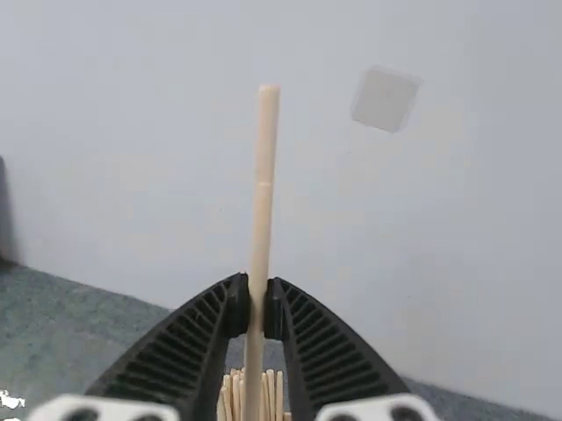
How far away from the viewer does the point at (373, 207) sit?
457 millimetres
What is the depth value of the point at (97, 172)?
530 millimetres
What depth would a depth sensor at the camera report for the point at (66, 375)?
473 millimetres
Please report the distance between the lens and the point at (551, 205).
416 millimetres
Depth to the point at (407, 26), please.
376 millimetres
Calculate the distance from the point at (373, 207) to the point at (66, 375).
411 millimetres
